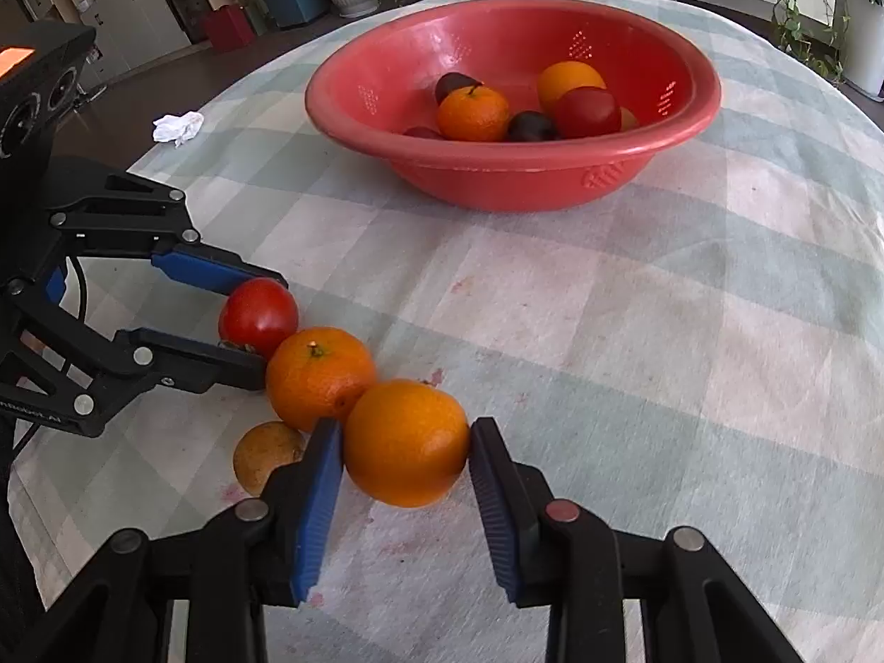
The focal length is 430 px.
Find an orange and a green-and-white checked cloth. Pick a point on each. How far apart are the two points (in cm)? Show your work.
Orange: pixel (404, 433), depth ≈ 10.9 cm
Green-and-white checked cloth: pixel (733, 347), depth ≈ 12.3 cm
Gap across the image ≈ 12.1 cm
Depth gap = 12.3 - 10.9 = 1.4 cm
Distance = sqrt(gap across the image^2 + depth gap^2) = sqrt(12.1^2 + 1.4^2) = 12.2 cm
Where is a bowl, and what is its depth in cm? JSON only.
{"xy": [373, 89], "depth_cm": 21.4}
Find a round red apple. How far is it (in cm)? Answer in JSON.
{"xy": [584, 111], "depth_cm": 15.8}
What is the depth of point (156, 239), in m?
0.164
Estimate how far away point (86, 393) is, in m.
0.111
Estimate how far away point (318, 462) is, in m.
0.097
